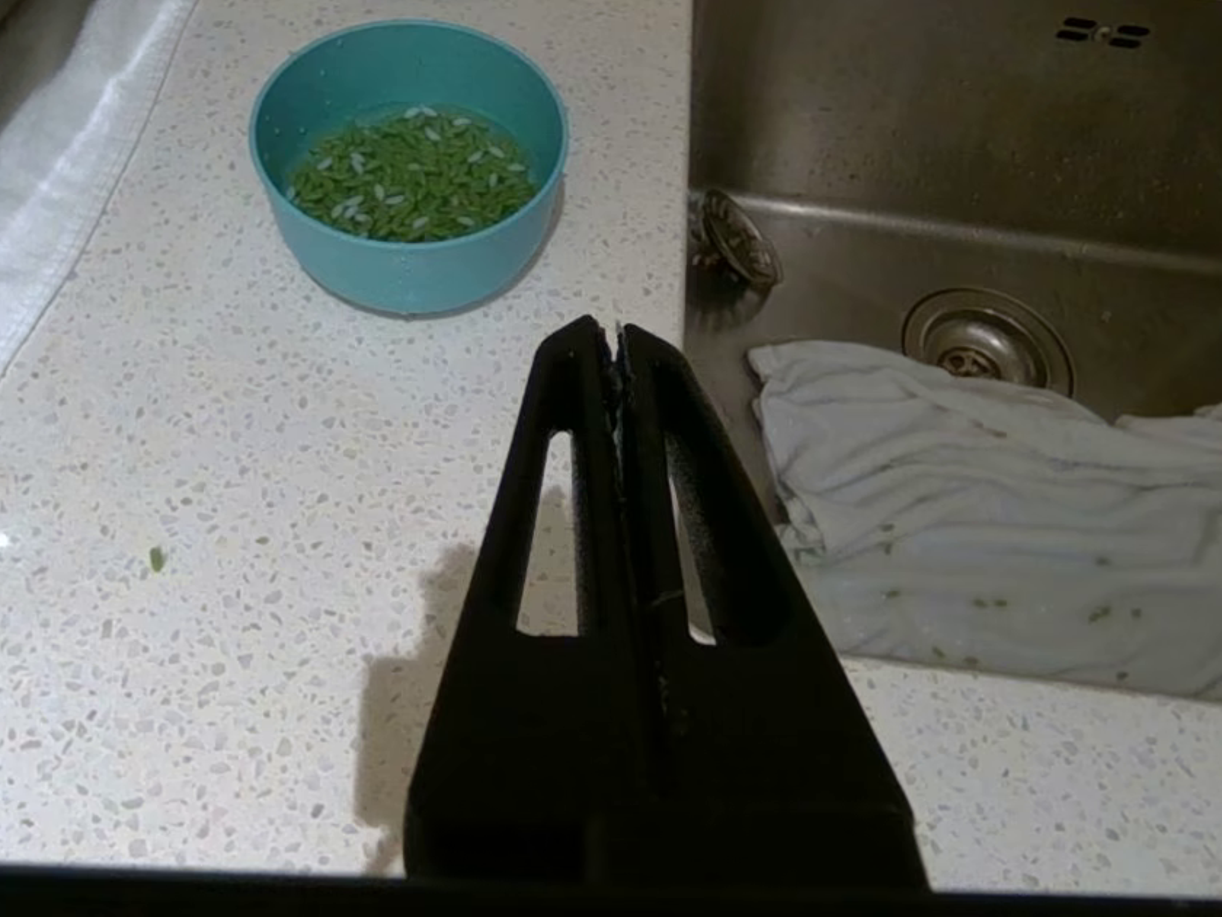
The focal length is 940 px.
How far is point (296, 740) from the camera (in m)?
0.264
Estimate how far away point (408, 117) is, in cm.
35.5
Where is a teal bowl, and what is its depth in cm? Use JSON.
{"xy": [384, 67], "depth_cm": 34.3}
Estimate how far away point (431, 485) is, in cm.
31.1
